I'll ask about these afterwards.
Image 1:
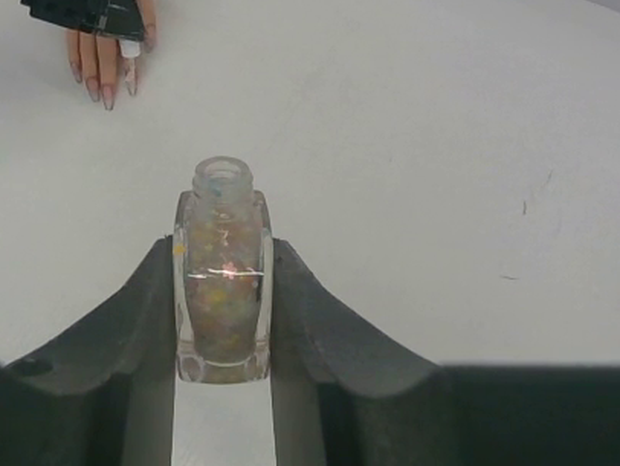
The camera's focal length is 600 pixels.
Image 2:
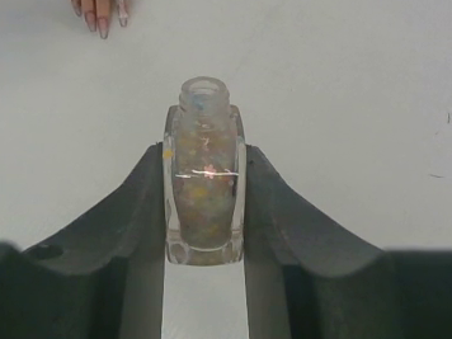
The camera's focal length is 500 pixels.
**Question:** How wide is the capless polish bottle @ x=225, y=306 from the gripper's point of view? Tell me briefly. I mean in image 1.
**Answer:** Looks like 1.9 cm.

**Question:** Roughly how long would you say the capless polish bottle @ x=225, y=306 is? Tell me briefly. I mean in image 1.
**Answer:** 4.8 cm.

